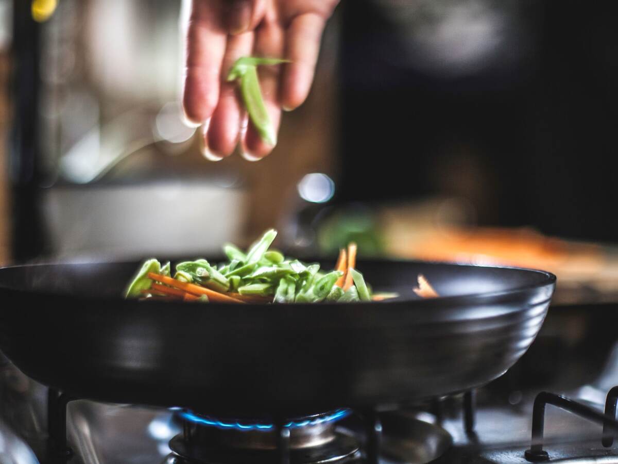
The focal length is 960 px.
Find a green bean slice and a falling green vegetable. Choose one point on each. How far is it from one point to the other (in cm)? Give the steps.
Green bean slice: pixel (142, 279), depth ~ 49.2 cm
Falling green vegetable: pixel (254, 93), depth ~ 52.7 cm
Difference across the image ~ 11.4 cm
Depth difference = 52.7 - 49.2 = 3.5 cm
Total distance = sqrt(difference across the image**2 + depth difference**2) = sqrt(11.4**2 + 3.5**2) = 11.9 cm
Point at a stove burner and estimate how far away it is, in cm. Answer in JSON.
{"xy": [265, 426], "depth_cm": 46.5}
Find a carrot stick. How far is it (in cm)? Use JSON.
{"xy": [192, 288], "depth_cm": 47.9}
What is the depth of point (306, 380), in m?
0.39
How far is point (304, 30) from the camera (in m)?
0.57
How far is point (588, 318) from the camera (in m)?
0.67
